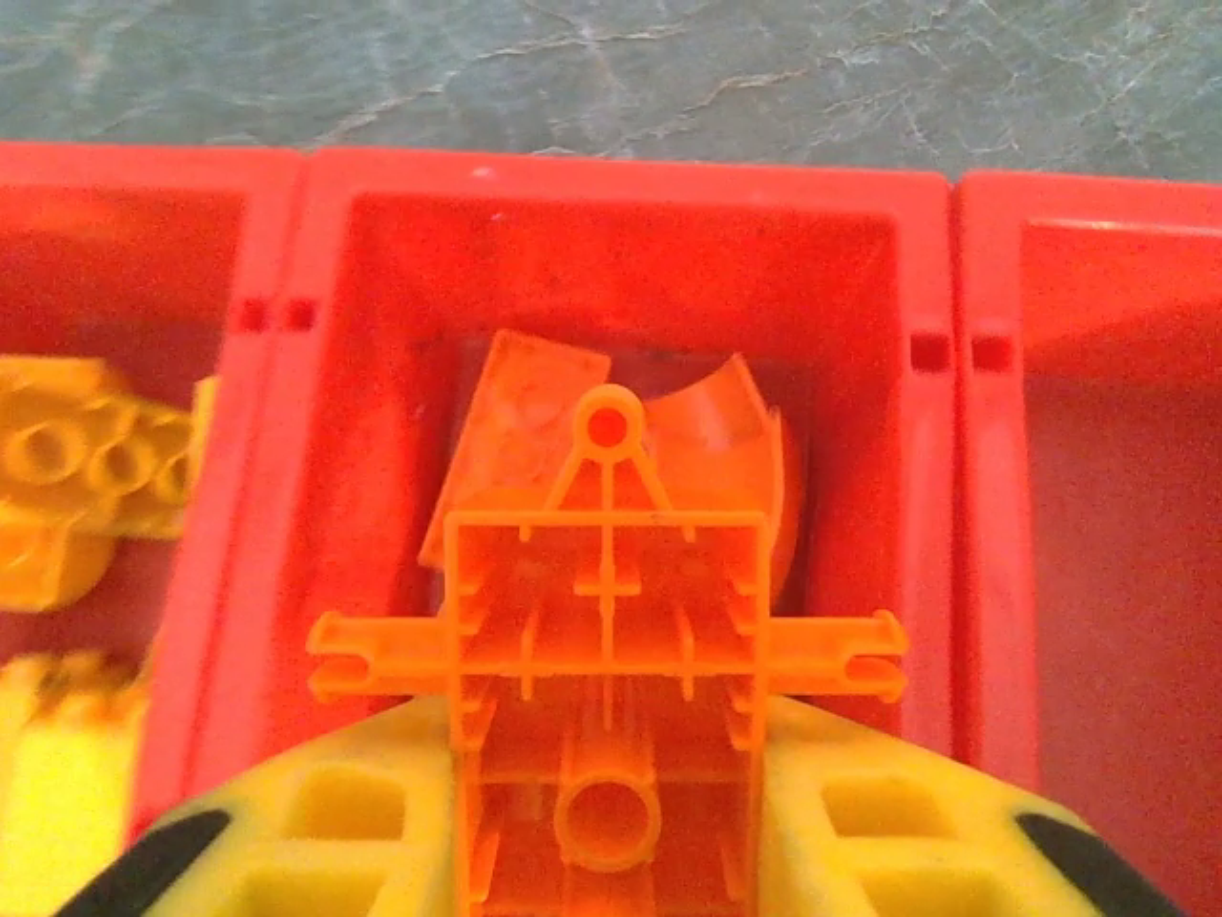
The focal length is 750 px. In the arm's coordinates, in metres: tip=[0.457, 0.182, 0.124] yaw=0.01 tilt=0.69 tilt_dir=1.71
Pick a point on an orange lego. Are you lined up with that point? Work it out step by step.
Orange lego: at (611, 631)
Where the gripper would land if it went straight down: (621, 733)
Gap right in the image ≈ 0.001 m
Gap up in the image ≈ 0.013 m
Image right, in the arm's axes = (cos(yaw), sin(yaw)) = (cos(0.01), sin(0.01)) = (1.000, 0.010)
Image up, in the arm's axes = (-sin(yaw), cos(yaw)) = (-0.010, 1.000)
Move = gap right × image right + gap up × image up = 0.001 × (1.000, 0.010) + 0.013 × (-0.010, 1.000) = (0.001, 0.013) m
Target = tip + move = (0.457, 0.182) + (0.001, 0.013) = (0.458, 0.195) m
Distance to move = √(0.001² + 0.013²) = 0.013 m
Lined up (within 0.02 m)? 0.013 < 0.02, so yes
